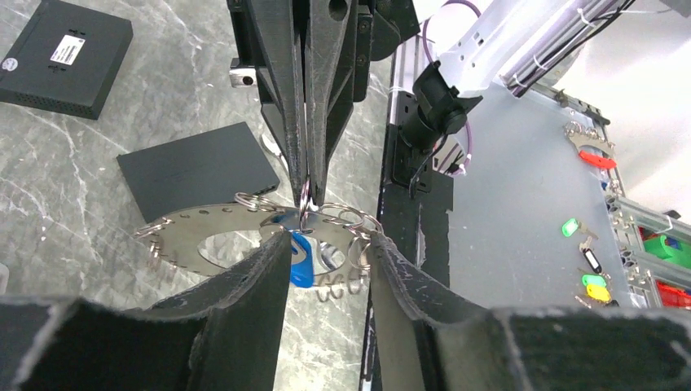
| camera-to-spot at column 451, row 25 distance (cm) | 72.2 |
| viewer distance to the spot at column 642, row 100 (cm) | 101.5 |
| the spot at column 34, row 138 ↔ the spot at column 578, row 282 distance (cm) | 80.4 |
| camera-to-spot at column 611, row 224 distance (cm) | 70.1 |
